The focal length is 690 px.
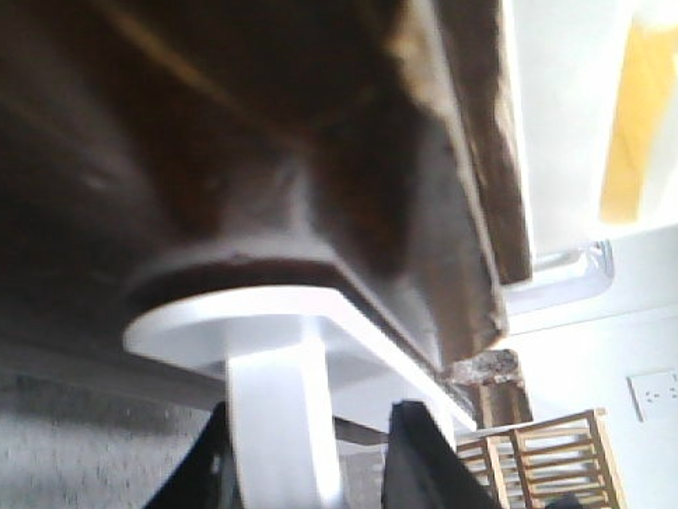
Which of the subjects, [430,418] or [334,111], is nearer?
[334,111]

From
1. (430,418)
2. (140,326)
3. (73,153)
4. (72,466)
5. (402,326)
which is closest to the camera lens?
(73,153)

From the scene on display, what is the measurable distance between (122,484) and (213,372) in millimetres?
237

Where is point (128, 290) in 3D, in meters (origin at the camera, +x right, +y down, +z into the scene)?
(-0.026, 0.005, 0.084)

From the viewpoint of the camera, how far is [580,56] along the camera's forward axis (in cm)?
18.5

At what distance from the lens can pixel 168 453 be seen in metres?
0.349

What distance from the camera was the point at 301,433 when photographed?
0.089 m

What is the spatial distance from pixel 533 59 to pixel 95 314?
13.7cm

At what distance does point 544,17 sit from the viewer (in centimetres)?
16.5

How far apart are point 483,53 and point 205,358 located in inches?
3.62

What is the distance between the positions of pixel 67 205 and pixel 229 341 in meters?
0.029

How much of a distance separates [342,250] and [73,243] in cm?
3.4

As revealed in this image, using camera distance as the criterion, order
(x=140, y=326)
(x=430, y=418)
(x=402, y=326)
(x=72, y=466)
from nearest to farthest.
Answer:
(x=140, y=326) < (x=430, y=418) < (x=402, y=326) < (x=72, y=466)

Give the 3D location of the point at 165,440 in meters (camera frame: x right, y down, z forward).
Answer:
(-0.089, 0.095, 0.351)

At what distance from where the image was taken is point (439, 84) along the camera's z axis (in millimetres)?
74

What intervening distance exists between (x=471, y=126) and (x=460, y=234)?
7.0 centimetres

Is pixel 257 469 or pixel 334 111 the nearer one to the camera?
pixel 334 111

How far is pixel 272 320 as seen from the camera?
0.082 meters

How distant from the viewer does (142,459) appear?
0.325 metres

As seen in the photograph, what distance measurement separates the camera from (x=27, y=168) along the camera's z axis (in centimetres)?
6.0

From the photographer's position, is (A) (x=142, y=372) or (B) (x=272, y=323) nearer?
(B) (x=272, y=323)

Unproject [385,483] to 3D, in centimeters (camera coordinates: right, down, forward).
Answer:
(0.7, 3.5, 10.5)

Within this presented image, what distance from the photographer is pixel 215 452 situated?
3.55 inches
